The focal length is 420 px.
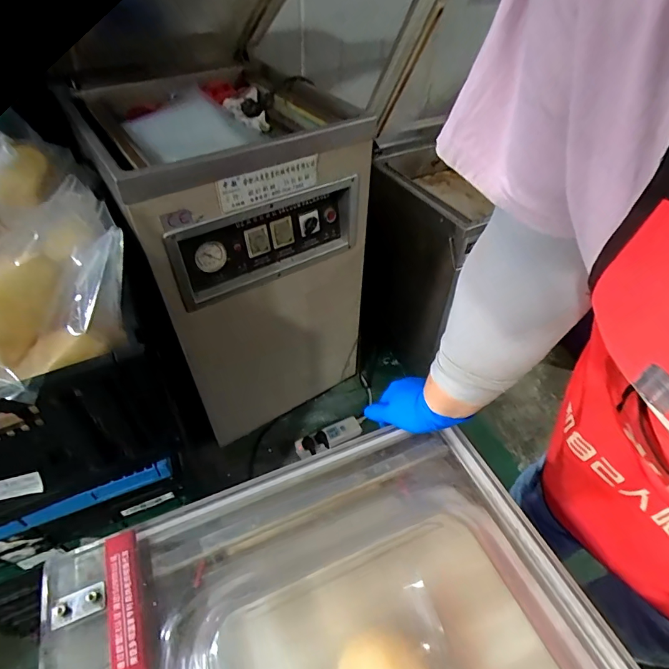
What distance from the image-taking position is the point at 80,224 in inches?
22.38

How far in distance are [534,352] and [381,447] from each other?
237 millimetres

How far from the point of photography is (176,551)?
0.444m

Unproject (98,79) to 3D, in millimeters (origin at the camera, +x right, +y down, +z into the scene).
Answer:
(-546, -591, 971)

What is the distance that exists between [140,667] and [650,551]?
59.5cm

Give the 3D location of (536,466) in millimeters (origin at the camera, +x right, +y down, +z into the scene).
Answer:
(366, 239, 759)

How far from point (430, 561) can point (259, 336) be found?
66.0 cm

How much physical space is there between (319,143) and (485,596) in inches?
28.77

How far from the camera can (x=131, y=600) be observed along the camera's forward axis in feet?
1.311

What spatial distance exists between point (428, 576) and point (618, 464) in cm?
28.3

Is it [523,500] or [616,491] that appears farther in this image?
[523,500]

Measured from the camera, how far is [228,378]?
105.2 cm

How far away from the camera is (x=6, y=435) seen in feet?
1.580

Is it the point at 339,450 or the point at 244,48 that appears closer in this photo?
the point at 339,450

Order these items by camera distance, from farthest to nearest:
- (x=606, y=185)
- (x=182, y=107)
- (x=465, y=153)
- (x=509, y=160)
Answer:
(x=182, y=107), (x=465, y=153), (x=509, y=160), (x=606, y=185)

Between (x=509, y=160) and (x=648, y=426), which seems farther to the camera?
(x=648, y=426)

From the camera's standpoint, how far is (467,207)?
3.831ft

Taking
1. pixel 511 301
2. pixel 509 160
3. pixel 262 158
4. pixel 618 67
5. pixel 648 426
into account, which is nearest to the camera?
pixel 618 67

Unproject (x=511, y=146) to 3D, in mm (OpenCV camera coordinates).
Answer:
(116, -123, 274)

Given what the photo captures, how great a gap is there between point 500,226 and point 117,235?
0.441 m

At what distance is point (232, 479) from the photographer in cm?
122.4

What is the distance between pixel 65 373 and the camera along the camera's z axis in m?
0.454

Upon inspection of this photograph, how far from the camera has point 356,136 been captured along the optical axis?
0.804 metres
